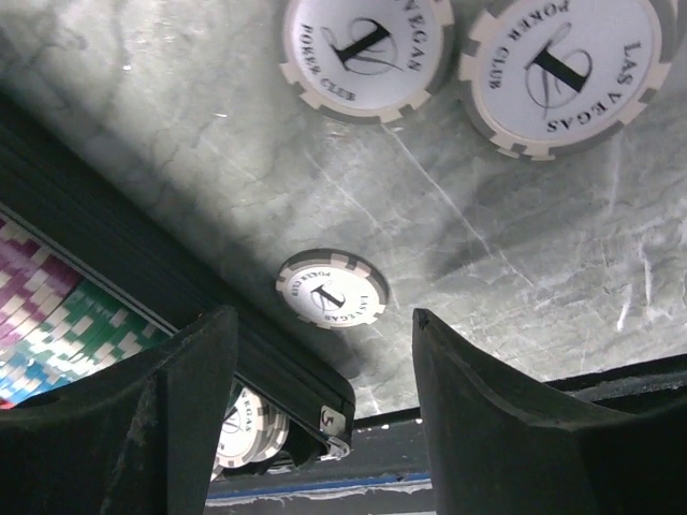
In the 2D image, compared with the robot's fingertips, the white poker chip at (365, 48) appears higher.
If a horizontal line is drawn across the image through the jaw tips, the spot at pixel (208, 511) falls below it.
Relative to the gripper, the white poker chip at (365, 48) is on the right.
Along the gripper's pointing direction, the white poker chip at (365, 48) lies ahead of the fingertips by 2.0 cm.
